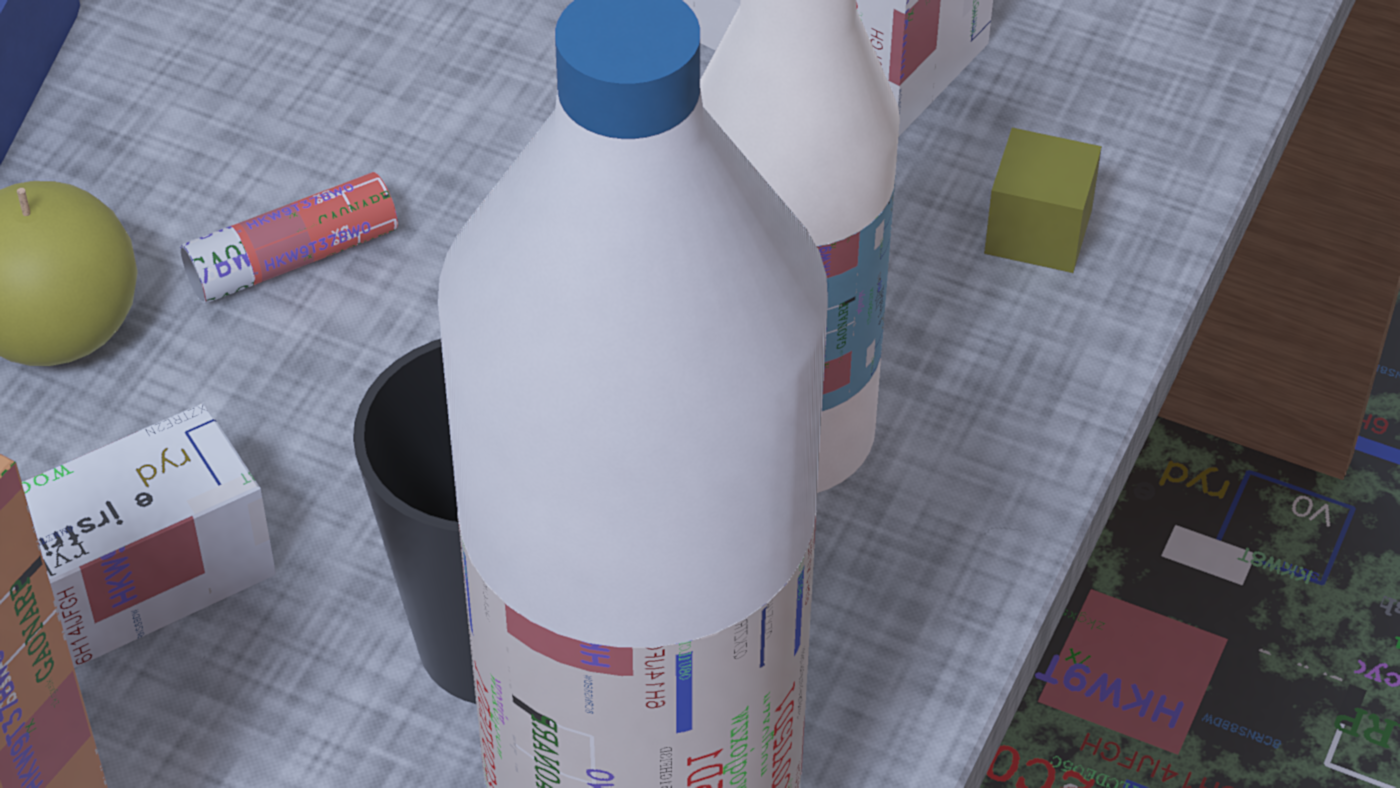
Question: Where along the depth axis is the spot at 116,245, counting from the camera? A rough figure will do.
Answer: 93 cm

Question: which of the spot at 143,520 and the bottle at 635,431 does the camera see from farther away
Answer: the spot at 143,520

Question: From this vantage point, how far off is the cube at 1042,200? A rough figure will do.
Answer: 96 cm

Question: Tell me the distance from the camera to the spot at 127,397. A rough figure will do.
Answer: 94 cm

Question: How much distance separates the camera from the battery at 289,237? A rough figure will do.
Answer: 96 cm

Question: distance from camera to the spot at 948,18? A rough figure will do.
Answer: 100 cm

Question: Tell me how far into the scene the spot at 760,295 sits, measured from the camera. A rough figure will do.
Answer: 63 cm

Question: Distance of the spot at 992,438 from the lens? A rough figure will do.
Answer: 93 cm

